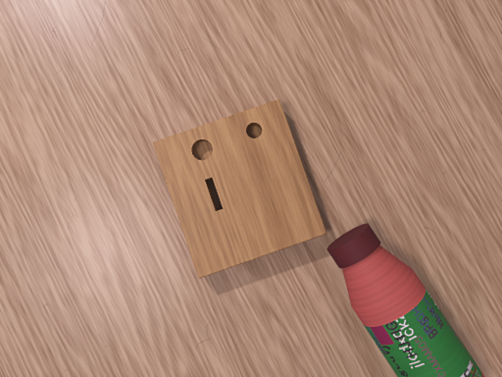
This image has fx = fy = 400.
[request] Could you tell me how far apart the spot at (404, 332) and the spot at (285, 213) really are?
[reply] Around 4 inches.
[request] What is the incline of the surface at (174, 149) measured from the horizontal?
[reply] Around 0°.
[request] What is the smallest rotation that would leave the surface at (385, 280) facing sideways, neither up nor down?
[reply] Around 69°.
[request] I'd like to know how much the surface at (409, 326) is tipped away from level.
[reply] Around 7°.
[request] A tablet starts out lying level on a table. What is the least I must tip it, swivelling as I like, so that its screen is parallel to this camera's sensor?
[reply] Around 3°.
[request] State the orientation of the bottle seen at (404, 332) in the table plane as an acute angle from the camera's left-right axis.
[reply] Around 57°.
